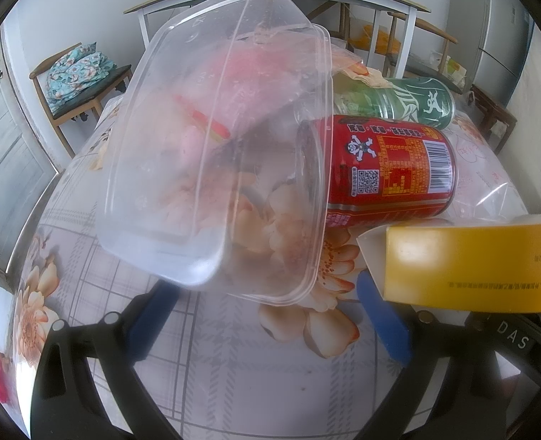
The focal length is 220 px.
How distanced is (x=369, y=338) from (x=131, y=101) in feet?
0.55

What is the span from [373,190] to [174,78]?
9.7 cm

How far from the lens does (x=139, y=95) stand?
0.234 ft

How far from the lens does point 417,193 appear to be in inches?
3.60

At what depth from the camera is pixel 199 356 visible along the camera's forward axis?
0.09 m

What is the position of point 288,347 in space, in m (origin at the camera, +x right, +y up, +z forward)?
(0.009, -0.064, 0.096)

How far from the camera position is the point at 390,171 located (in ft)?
0.29

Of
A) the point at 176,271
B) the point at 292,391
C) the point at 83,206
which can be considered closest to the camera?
the point at 176,271

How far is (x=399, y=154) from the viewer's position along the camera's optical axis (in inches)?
3.42

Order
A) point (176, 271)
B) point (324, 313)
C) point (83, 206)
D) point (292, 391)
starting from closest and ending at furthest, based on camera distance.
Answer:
1. point (176, 271)
2. point (292, 391)
3. point (324, 313)
4. point (83, 206)

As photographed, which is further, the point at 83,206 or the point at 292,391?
the point at 83,206

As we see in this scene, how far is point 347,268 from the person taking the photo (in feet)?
0.39

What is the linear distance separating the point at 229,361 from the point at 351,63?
192mm

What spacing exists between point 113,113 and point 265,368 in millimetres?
364

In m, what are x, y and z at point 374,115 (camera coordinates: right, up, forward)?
(0.070, 0.069, 0.122)

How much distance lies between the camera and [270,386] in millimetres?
84

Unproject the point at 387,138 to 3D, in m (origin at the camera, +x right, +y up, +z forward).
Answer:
(0.056, 0.038, 0.088)

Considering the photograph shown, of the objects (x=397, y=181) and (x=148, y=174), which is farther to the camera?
(x=397, y=181)

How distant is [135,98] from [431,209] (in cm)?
16.3

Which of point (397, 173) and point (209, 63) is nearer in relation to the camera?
point (209, 63)

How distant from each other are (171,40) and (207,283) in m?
0.11

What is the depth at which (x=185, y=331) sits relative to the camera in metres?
0.10

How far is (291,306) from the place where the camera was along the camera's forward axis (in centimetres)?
10.8
